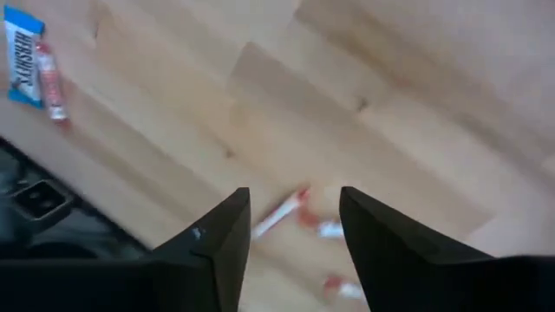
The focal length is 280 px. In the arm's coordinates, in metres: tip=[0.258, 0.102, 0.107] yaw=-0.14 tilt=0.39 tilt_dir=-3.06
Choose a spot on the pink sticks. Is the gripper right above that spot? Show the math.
Pink sticks: pixel (279, 212)
Spot straight below the gripper: (348, 118)
Error right in the image ≈ -0.049 m
Error up in the image ≈ -0.094 m
Image right, in the arm's axes = (cos(yaw), sin(yaw)) = (cos(-0.14), sin(-0.14)) = (0.990, -0.140)
Image up, in the arm's axes = (-sin(yaw), cos(yaw)) = (0.140, 0.990)
Move = error right × image right + error up × image up = -0.049 × (0.990, -0.140) + (-0.094) × (0.140, 0.990) = (-0.062, -0.086) m
New position = tip + move = (0.258, 0.102) + (-0.062, -0.086) = (0.196, 0.016) m
Length of the move = √((-0.062)² + (-0.086)²) = 0.106 m
Lined up (within 0.02 m)? 0.106 ≥ 0.02, so no
